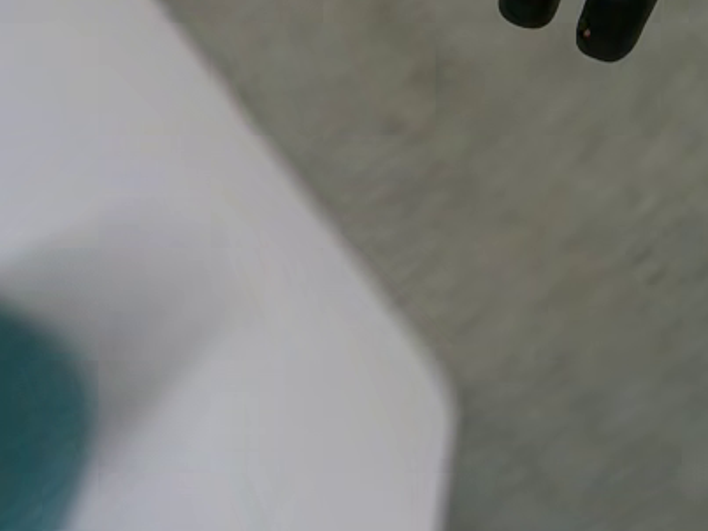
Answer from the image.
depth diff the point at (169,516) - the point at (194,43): -29.3 cm
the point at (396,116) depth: 59.1 cm
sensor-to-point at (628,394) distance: 64.1 cm
